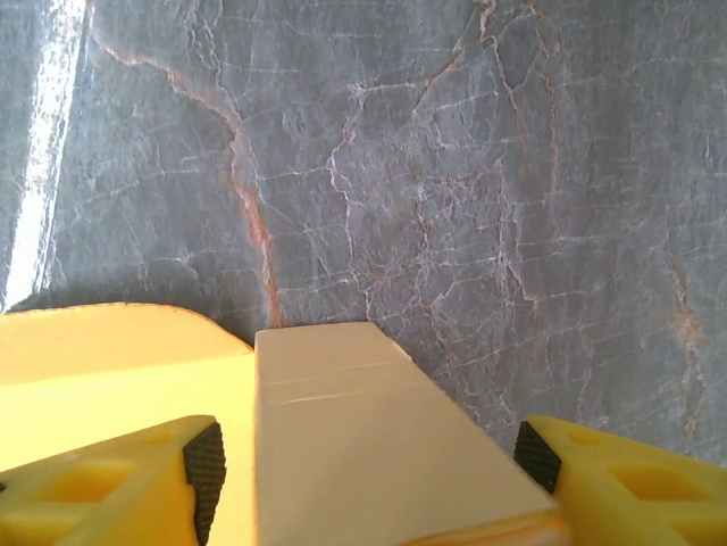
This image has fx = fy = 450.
(1) Depth reading at the surface at (366,187) in cm? Reply in plain English.
Solution: The depth of the surface at (366,187) is 15.1cm.
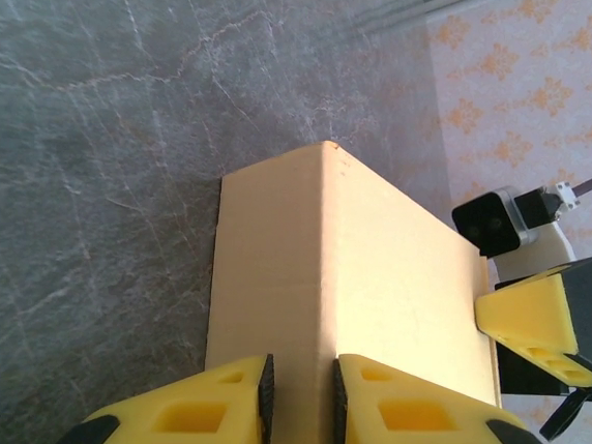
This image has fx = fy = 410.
(2) Depth reading at the surface at (499,88) in cm? Reply in plain English.
Solution: The depth of the surface at (499,88) is 64.8cm.
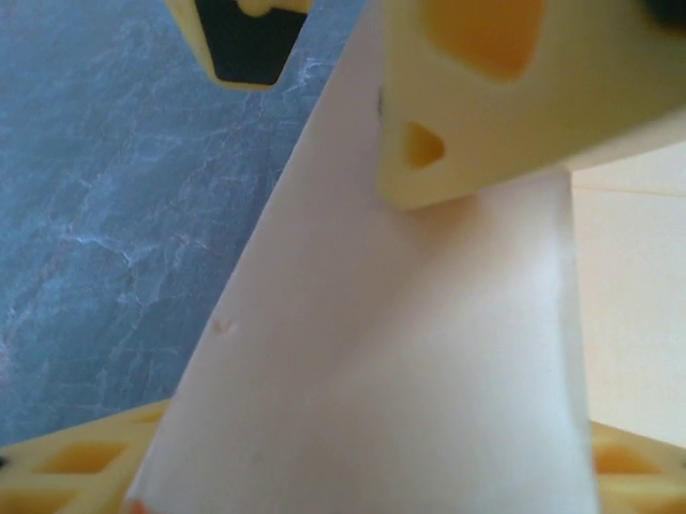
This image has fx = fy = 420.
(3) Depth reading at the surface at (384,369) in cm? Reply in plain English.
Solution: The depth of the surface at (384,369) is 6.2cm.
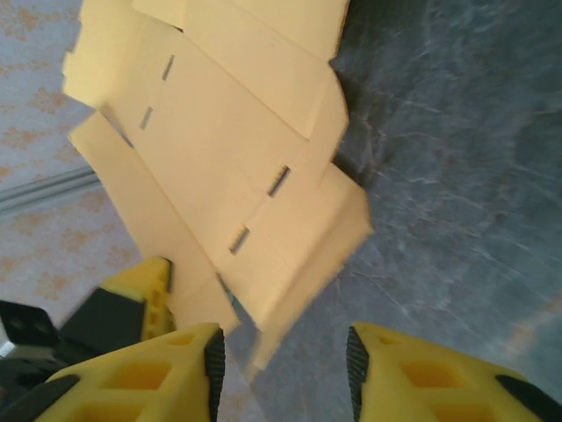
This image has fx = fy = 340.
(4) Depth reading at the surface at (3,234) in cm? Reply in plain English.
Solution: The depth of the surface at (3,234) is 64.4cm.
